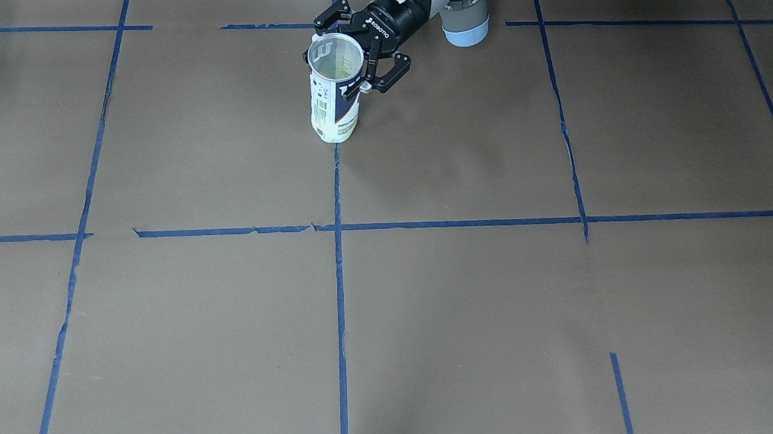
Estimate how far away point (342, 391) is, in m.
0.73
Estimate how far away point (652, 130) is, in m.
0.93
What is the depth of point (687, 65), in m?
1.00
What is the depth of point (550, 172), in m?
0.89
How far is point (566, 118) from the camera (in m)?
0.93
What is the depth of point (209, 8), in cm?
100.3
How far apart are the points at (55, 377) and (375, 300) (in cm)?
45.6
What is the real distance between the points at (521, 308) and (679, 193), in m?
0.35
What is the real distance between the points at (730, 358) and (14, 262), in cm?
107.8
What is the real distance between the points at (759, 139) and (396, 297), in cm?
70.8
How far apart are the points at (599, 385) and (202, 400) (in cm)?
56.0
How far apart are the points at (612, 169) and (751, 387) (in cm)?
37.0
